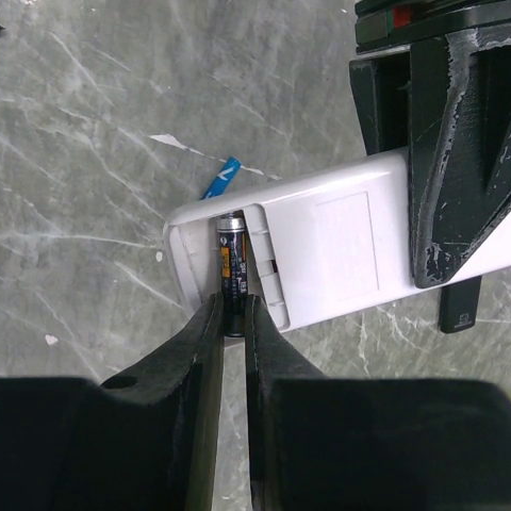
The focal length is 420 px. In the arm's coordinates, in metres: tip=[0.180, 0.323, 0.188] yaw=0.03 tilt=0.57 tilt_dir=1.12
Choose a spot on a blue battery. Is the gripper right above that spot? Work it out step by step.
Blue battery: at (233, 165)
Spot straight below the gripper: (234, 305)
Error right in the picture ≈ 0.042 m
Error up in the picture ≈ 0.020 m
Picture right, in the arm's axes = (cos(yaw), sin(yaw)) = (cos(0.03), sin(0.03)) = (1.000, 0.030)
Picture up, in the arm's axes = (-sin(yaw), cos(yaw)) = (-0.030, 1.000)
Move = error right × picture right + error up × picture up = 0.042 × (1.000, 0.030) + 0.020 × (-0.030, 1.000) = (0.041, 0.021) m
Goal = tip + move = (0.180, 0.323) + (0.041, 0.021) = (0.221, 0.344) m
Distance to move = √(0.041² + 0.021²) = 0.046 m
Lined up (within 0.02 m)? 0.046 ≥ 0.02, so no
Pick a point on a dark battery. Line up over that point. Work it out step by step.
Dark battery: at (231, 228)
Spot straight below the gripper: (234, 305)
Error right in the picture ≈ 0.000 m
Error up in the picture ≈ 0.029 m
Picture right, in the arm's axes = (cos(yaw), sin(yaw)) = (cos(0.03), sin(0.03)) = (1.000, 0.030)
Picture up, in the arm's axes = (-sin(yaw), cos(yaw)) = (-0.030, 1.000)
Move = error right × picture right + error up × picture up = 0.000 × (1.000, 0.030) + 0.029 × (-0.030, 1.000) = (-0.001, 0.029) m
Goal = tip + move = (0.180, 0.323) + (-0.001, 0.029) = (0.179, 0.352) m
Distance to move = √((-0.001)² + 0.029²) = 0.029 m
Lined up before the move (within 0.02 m)? 0.029 ≥ 0.02, so no
